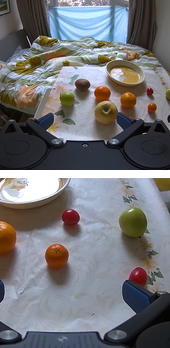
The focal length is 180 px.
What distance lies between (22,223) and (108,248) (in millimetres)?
169

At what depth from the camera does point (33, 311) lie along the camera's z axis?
0.25 metres

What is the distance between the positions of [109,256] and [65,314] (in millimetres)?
124

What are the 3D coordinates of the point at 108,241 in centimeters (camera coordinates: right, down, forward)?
(4.3, -3.7, 33.1)

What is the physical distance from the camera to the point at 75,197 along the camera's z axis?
384mm

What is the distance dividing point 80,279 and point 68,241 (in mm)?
76

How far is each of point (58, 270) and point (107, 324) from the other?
114 millimetres

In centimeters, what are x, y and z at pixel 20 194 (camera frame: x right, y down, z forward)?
(-14.1, -15.1, 36.9)

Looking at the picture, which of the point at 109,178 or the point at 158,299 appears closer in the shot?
the point at 158,299

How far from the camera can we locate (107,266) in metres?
0.30

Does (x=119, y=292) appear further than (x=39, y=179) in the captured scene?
No

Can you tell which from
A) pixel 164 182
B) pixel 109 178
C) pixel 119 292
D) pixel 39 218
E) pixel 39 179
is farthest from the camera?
pixel 164 182

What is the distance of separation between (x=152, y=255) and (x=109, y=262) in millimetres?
82

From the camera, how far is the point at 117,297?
10.99 inches

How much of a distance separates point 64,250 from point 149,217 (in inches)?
8.17

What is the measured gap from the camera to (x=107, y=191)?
408mm

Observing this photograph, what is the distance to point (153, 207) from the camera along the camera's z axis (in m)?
0.39

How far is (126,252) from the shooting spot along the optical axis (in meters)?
0.32

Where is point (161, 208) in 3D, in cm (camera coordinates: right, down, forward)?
(17.5, -11.5, 37.9)

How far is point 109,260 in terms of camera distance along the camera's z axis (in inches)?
12.30

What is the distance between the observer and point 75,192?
0.39m

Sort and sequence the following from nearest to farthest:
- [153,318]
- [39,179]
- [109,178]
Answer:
[153,318] → [39,179] → [109,178]

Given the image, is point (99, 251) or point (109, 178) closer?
point (99, 251)
